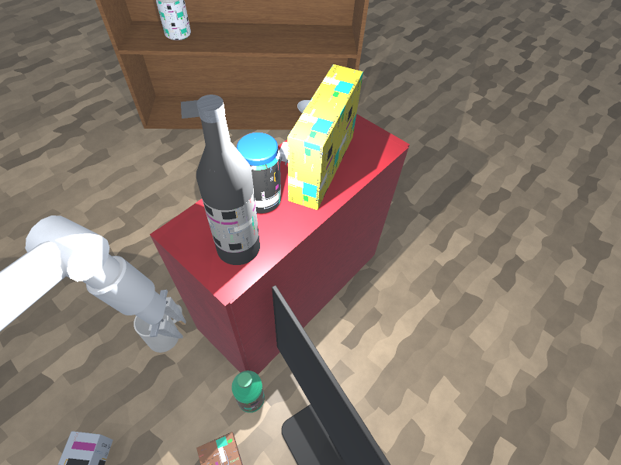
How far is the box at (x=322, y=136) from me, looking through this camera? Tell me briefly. 63.9cm, roughly.
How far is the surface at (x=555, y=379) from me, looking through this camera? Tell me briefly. 102.7cm, roughly.
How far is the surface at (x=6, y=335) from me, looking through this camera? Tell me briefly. 103.8cm, roughly.
